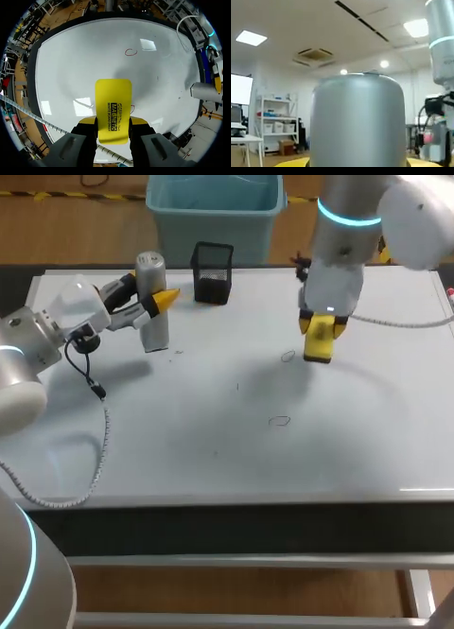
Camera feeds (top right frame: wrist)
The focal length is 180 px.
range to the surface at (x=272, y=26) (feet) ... 10.2
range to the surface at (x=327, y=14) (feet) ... 9.2
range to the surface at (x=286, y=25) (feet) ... 10.3
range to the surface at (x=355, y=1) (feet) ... 8.1
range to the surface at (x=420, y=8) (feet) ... 8.1
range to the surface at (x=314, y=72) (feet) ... 19.4
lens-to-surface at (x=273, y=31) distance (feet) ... 10.9
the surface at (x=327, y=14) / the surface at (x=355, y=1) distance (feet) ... 1.8
